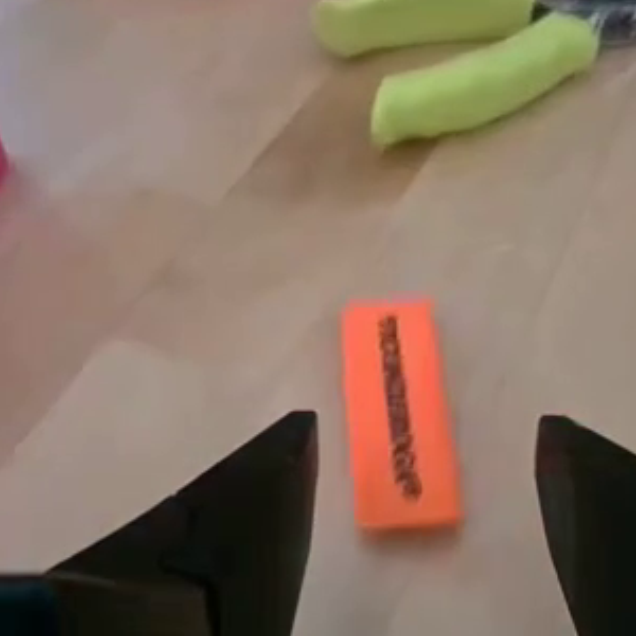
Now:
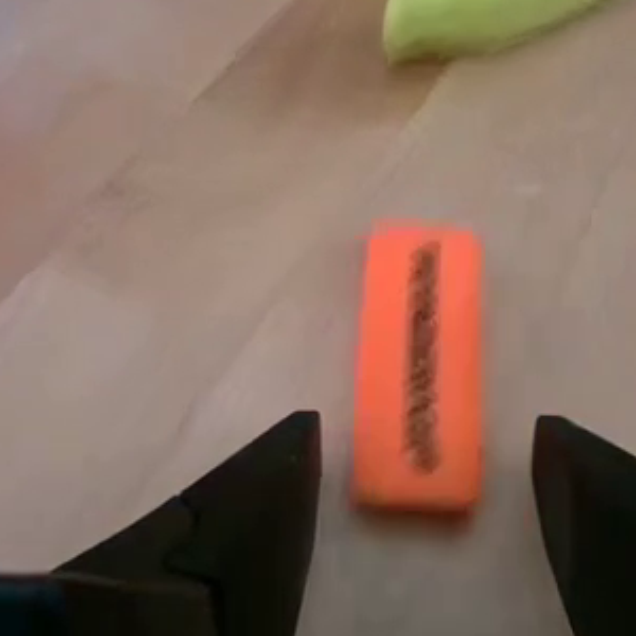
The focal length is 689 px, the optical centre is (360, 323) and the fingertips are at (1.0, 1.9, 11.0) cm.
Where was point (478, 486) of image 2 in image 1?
[461, 509]
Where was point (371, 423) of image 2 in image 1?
[364, 460]
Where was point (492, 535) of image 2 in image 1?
[474, 550]
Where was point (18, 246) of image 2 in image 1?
[91, 328]
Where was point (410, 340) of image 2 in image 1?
[388, 390]
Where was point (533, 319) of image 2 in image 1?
[505, 362]
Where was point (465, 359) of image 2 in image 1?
[434, 405]
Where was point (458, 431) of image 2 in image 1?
[437, 463]
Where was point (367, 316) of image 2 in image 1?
[349, 374]
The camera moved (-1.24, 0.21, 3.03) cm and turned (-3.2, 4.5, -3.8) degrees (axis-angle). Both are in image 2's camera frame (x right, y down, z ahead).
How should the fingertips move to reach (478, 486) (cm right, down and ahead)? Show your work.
Match in image 1: (461, 509)
Lens distortion: small
Without the rotation = (461, 509) rotated by (3.2, -4.5, 3.8) degrees = (394, 471)
Shift in x = 394 - 478 = -84 px
Pixels from centre = 394 - 360 = 34 px
Depth = (focal length · move right - pixels from centre · move ahead) / shift = (689 · (-1.24) - 34 · 3.03) / (-84) = (-854.36 - 103.02) / (-84) = -957.38 / (-84) = 11.4 cm
Right of the camera = (x - centre x) · depth / focal length = (478 - 360) · 11.4 / 689 = 2.0 cm
Down from the camera = (y - centre y) · depth / focal length = (486 - 323) · 11.4 / 689 = 2.7 cm
From the fingertips = (right, down, depth) - fingertips = (2.0, 2.7, 11.4) - (1.0, 1.9, 11.0) = (1.0, 0.8, 0.4) cm
If I closed now, would that point be between the fingertips? yes
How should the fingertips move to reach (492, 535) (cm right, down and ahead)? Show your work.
Match in image 1: (474, 550)
Lens distortion: small
Without the rotation = (474, 550) rotated by (3.2, -4.5, 3.8) degrees = (404, 511)
Shift in x = 404 - 492 = -88 px
Pixels from centre = 404 - 360 = 44 px
Depth = (focal length · move right - pixels from centre · move ahead) / shift = (689 · (-1.24) - 44 · 3.03) / (-88) = (-854.36 - 133.32) / (-88) = -987.68 / (-88) = 11.2 cm
Right of the camera = (x - centre x) · depth / focal length = (492 - 360) · 11.2 / 689 = 2.1 cm
Down from the camera = (y - centre y) · depth / focal length = (535 - 323) · 11.2 / 689 = 3.4 cm
From the fingertips = (right, down, depth) - fingertips = (2.1, 3.4, 11.2) - (1.0, 1.9, 11.0) = (1.1, 1.5, 0.2) cm
If I closed now, would that point be between the fingertips? maybe
